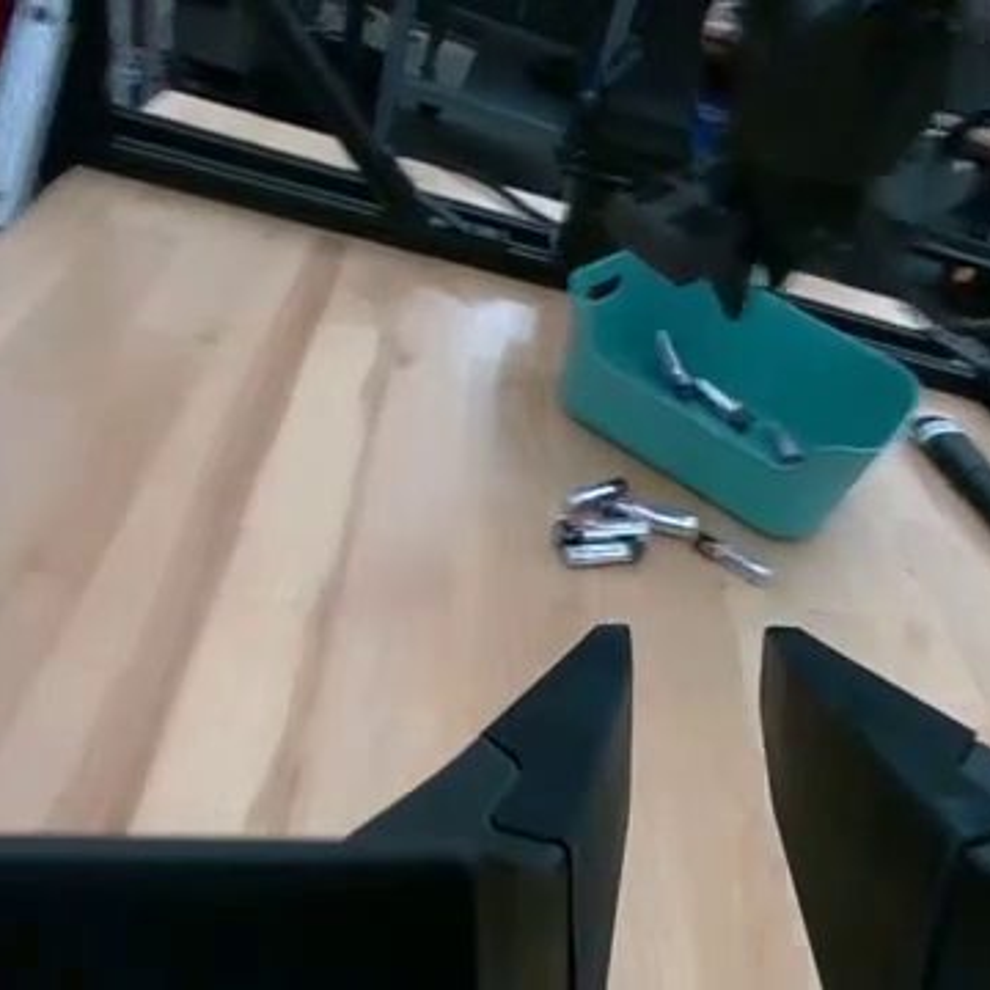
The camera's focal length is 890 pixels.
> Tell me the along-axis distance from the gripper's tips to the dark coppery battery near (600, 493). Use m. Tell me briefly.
The dark coppery battery near (600, 493) is 0.358 m ahead.
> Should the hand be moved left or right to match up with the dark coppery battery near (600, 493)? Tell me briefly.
Confirmed: left.
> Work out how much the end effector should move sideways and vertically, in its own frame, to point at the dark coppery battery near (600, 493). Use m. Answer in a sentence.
The gripper should go 0.019 m to the left and 0.111 m down.
